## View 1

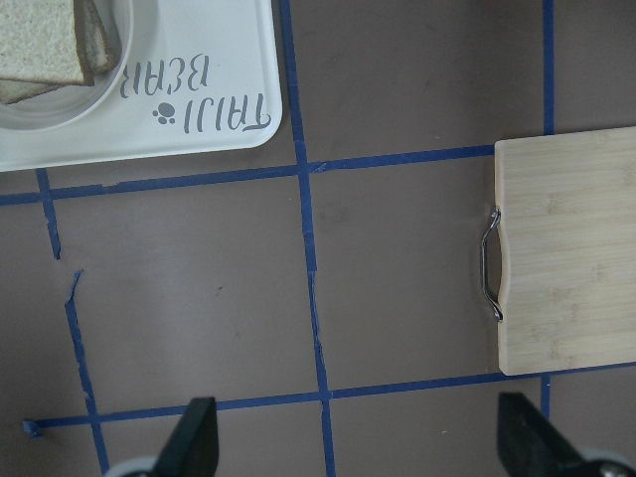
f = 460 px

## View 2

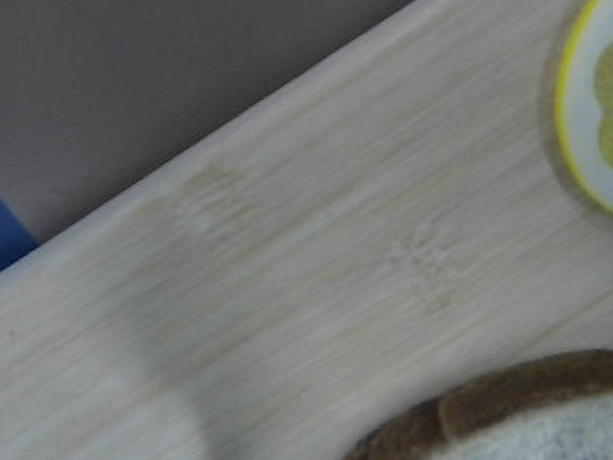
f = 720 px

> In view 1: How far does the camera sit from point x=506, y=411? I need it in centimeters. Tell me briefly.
13.9 cm from the camera.
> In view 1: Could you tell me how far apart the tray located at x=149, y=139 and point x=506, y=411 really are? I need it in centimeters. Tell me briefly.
roughly 38.3 cm
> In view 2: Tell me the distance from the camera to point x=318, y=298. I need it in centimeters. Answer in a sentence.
The depth is 14.5 cm.
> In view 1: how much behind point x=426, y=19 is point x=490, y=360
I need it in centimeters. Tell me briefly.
Roughly 7.1 cm farther from the camera.
